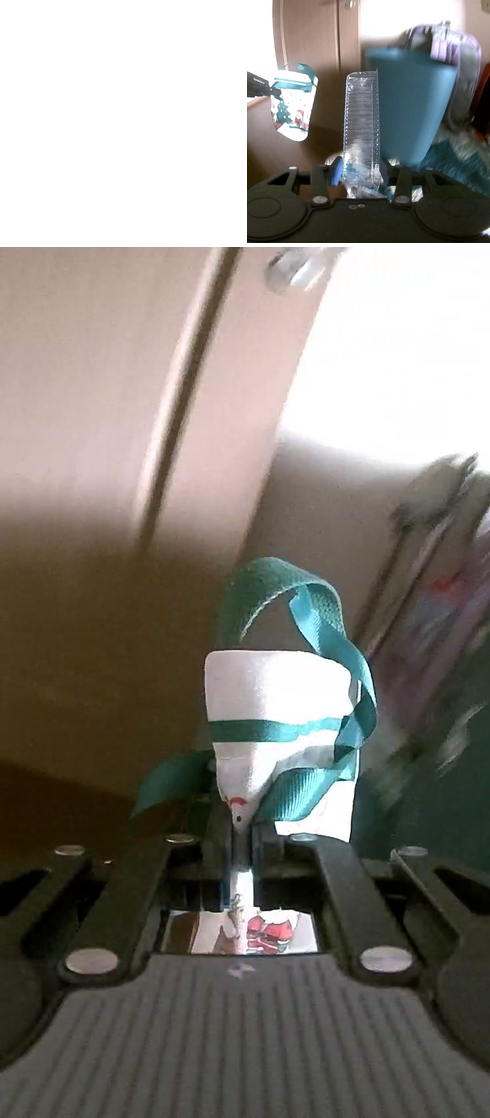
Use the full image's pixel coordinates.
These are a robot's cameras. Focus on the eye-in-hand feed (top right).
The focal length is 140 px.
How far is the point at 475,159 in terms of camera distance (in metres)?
0.39

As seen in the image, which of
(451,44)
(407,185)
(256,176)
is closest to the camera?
(407,185)

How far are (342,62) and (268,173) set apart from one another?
88.5 cm

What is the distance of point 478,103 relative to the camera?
46.8 centimetres

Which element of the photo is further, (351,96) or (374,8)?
(374,8)

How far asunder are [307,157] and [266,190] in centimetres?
92.6

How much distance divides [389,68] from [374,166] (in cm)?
20.4

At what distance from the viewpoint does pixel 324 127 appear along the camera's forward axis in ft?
3.68

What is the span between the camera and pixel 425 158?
405mm

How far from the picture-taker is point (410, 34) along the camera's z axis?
43.7cm

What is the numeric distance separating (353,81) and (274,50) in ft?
3.90

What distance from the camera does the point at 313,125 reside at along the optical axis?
1153 millimetres

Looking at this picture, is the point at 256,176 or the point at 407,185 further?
the point at 256,176

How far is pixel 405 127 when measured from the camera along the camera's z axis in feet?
1.05

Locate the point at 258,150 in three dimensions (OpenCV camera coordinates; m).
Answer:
(-0.916, 0.237, 0.880)

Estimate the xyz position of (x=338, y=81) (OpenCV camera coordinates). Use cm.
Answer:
(-18.7, -25.7, 84.5)

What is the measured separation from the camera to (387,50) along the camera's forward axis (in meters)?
0.40

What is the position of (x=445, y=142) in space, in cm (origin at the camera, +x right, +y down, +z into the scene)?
(29.6, 7.7, 47.3)

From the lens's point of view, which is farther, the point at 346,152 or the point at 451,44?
the point at 451,44

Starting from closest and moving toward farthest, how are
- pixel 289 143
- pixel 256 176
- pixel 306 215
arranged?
pixel 306 215 → pixel 256 176 → pixel 289 143

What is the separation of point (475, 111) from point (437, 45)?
12.80 inches

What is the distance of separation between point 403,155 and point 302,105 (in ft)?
0.97

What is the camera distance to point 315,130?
111.6 cm
